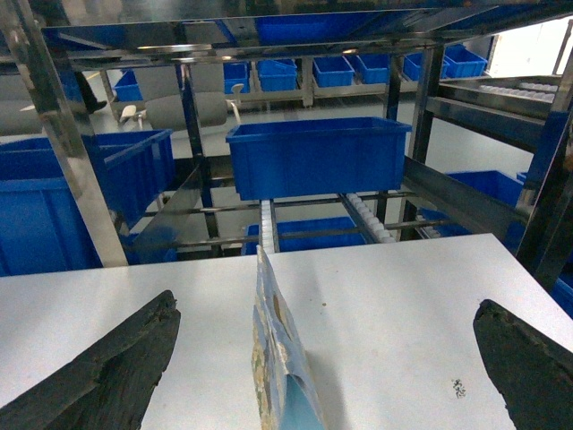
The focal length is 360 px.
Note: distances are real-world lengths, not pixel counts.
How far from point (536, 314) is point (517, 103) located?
21.42 inches

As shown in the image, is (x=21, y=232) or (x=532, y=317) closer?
(x=532, y=317)

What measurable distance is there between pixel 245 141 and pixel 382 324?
60.5 cm

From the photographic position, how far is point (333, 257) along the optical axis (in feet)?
1.717

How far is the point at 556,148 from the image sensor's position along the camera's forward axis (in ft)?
1.640

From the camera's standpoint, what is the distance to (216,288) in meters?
0.480

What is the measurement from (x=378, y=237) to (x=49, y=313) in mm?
554

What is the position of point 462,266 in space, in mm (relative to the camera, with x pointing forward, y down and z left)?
(503, 62, -233)

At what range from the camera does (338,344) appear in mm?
397

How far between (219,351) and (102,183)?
26.5 cm

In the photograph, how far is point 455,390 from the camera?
1.138 feet

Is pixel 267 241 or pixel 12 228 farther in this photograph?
pixel 267 241

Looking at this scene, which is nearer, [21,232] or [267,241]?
[21,232]

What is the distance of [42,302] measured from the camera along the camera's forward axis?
473 mm

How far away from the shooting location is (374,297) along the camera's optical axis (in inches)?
17.90

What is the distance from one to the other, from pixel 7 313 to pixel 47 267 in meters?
0.135

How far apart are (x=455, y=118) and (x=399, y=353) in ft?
2.545

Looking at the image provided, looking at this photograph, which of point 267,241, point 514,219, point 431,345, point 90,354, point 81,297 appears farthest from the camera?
point 267,241

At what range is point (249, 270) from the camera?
1.661ft

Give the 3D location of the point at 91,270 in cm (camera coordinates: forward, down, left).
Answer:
(51.6, 7.0, 29.6)

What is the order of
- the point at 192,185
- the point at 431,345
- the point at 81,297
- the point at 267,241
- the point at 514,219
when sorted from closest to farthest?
the point at 431,345 → the point at 81,297 → the point at 514,219 → the point at 267,241 → the point at 192,185

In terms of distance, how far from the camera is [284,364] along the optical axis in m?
0.200

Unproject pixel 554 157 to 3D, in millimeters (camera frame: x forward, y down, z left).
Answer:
(504, -92, -362)
